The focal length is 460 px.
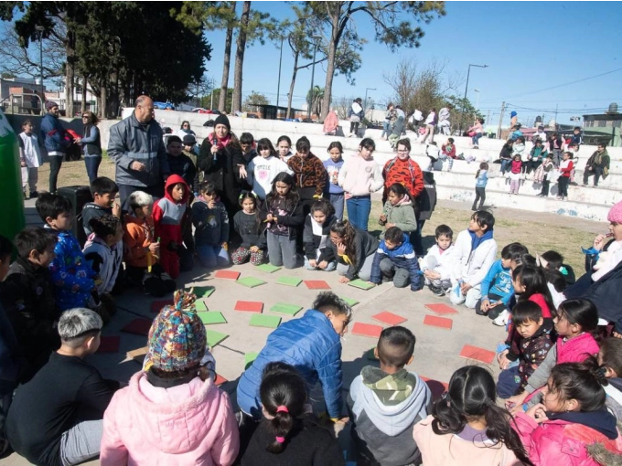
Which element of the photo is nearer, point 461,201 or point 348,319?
point 348,319

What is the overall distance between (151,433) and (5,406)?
124 centimetres

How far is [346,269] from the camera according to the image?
5.91 metres

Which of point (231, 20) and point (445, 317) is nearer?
point (445, 317)

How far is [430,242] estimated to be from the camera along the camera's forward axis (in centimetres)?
799

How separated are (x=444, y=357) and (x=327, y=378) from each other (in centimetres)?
175

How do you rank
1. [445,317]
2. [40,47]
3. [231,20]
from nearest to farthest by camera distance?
[445,317] → [231,20] → [40,47]

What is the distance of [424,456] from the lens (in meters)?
2.16

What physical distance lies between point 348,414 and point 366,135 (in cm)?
1862

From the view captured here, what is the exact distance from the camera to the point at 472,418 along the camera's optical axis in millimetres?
2096

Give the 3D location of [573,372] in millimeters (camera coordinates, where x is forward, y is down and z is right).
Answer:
(2386, 717, 1351)

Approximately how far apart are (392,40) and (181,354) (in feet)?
79.4

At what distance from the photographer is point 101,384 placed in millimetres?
2448

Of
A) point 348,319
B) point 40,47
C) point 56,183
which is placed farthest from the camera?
point 40,47

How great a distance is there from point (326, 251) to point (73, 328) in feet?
12.7

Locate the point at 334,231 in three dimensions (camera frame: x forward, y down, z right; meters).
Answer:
(5.58, -0.02, 0.28)

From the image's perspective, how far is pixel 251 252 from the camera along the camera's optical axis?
6.20 meters

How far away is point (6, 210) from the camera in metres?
4.27

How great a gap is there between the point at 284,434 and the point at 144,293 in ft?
11.3

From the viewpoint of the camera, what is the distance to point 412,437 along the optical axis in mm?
2520

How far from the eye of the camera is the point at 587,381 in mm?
2345

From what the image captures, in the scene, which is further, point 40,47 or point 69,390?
point 40,47

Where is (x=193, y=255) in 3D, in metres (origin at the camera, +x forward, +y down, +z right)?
(6.02, 0.29, -1.53)
